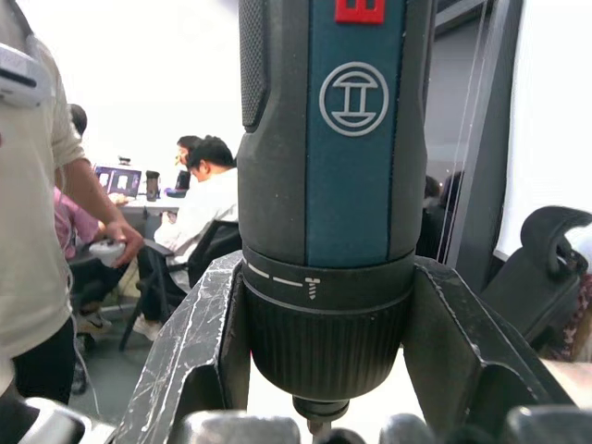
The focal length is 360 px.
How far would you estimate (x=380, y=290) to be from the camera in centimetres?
7.2

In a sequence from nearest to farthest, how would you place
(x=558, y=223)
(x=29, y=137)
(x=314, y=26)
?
(x=314, y=26) < (x=29, y=137) < (x=558, y=223)

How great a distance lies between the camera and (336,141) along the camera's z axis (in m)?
0.06

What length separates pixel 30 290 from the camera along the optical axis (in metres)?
0.62

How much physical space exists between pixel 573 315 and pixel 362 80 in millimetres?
1011

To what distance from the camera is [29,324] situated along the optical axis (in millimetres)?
635

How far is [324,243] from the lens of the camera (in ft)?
0.22

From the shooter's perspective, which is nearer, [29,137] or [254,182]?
[254,182]

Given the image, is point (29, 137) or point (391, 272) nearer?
point (391, 272)

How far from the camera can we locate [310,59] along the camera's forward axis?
0.205 feet

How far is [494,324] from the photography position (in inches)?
2.51

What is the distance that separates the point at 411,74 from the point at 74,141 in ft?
2.83

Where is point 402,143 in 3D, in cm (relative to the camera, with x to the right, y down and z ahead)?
(1.9, -1.4, 6.7)

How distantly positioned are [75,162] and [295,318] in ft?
2.81

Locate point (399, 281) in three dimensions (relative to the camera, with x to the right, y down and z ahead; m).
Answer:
(0.021, 0.013, 0.075)

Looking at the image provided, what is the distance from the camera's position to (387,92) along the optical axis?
0.06m

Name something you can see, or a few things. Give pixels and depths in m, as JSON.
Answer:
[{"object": "screwdriver barrel", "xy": [333, 185], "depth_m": 0.066}]
